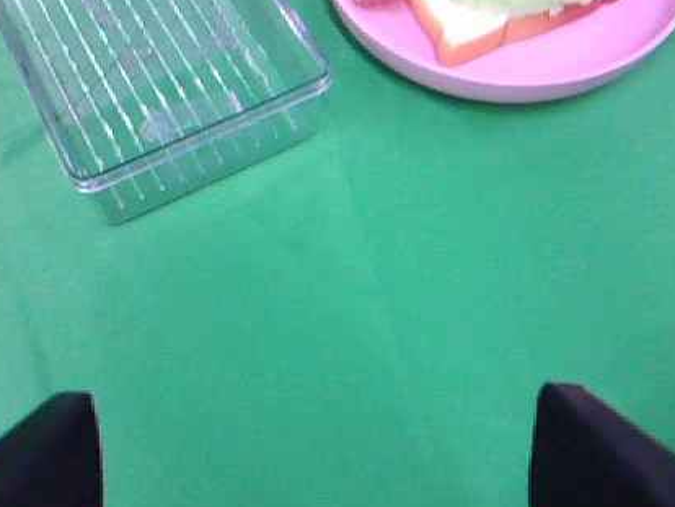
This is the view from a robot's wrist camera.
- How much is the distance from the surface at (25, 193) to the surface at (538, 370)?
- The actual distance between the surface at (25, 193) and the surface at (538, 370) is close to 26.6 cm.
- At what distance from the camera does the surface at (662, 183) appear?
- In this image, the depth of the surface at (662, 183) is roughly 42.0 cm.
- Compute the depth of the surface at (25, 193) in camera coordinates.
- The estimated depth of the surface at (25, 193) from the camera is 40.5 cm.
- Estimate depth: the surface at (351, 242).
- The scene depth at the surface at (351, 242) is 39.9 cm.
